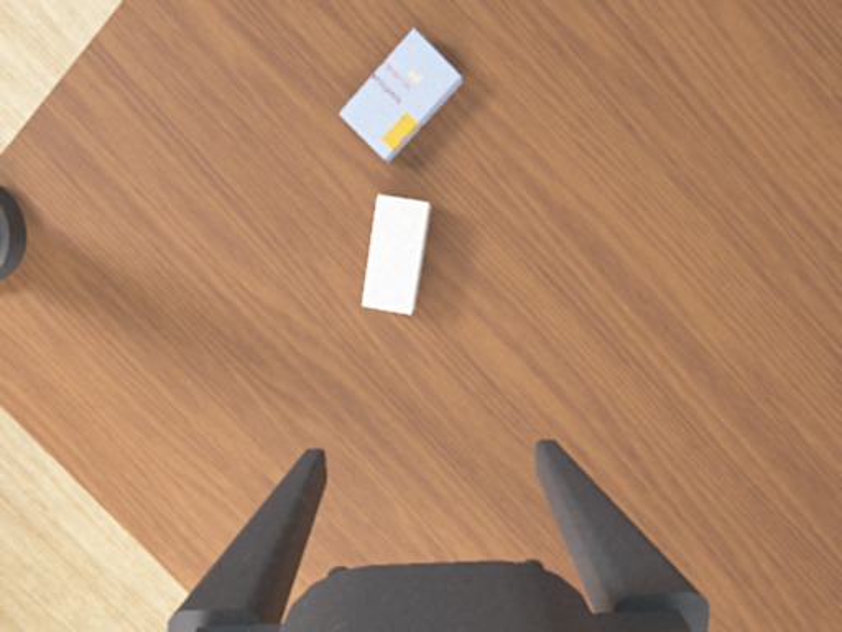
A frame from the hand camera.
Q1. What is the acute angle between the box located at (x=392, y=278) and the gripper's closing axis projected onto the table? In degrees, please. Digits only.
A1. 79

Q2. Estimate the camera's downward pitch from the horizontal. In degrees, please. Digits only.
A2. 80

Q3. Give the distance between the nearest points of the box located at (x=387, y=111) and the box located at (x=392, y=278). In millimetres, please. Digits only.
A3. 26

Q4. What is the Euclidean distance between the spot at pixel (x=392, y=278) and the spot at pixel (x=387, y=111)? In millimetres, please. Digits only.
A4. 119

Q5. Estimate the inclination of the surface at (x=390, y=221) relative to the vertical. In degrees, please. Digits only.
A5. 90

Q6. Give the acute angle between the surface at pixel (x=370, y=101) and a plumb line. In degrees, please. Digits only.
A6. 90

